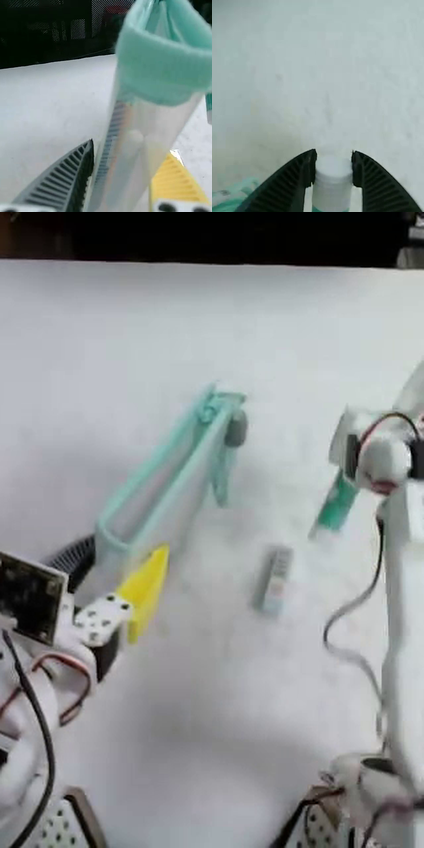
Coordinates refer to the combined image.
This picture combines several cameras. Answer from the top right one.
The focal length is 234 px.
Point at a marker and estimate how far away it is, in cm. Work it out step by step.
Location: (332, 207)
Edges: (312, 201), (350, 204)
Apparent span = √((350 − 312)² + (204 − 201)²) = 38 px
Real span ≈ 2.2 cm
Distance = focal length × real span / apparent span = 234 × 2.2 / 38 = 13.5 cm
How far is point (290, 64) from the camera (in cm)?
28.8
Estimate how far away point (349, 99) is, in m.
0.265
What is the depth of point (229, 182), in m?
0.282
